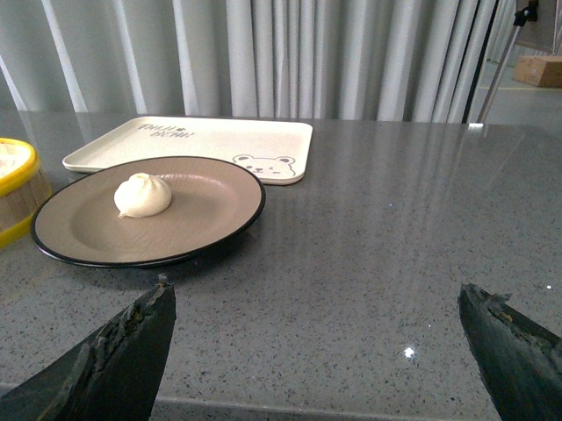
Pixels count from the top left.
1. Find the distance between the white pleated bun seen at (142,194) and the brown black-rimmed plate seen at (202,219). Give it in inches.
2.6 inches
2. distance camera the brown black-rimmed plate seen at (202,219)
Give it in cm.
37.4 centimetres
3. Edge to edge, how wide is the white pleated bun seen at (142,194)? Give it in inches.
2.3 inches
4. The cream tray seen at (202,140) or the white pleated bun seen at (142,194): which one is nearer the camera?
the white pleated bun
